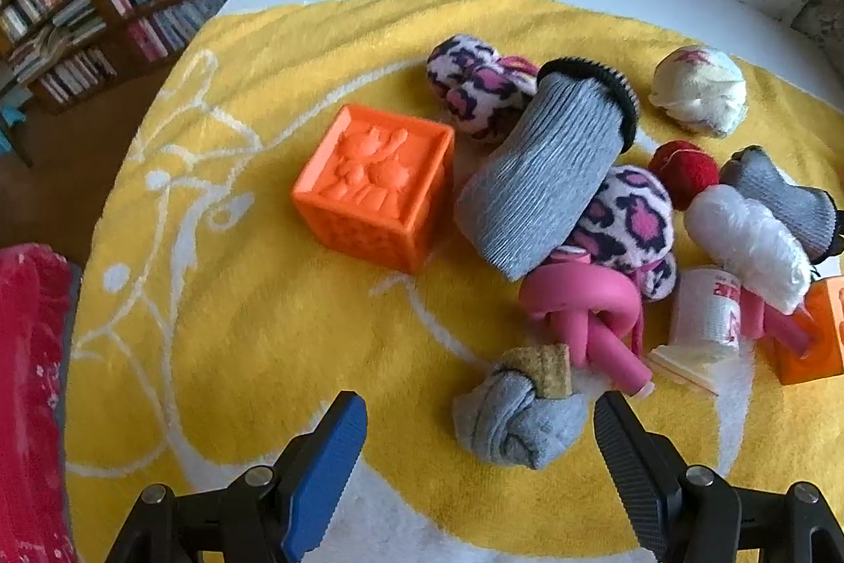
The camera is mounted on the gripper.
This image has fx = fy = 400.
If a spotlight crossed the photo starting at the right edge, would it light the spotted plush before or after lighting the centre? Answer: before
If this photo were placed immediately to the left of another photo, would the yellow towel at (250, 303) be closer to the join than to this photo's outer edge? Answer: no
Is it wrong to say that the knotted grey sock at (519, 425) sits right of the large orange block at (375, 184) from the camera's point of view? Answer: no
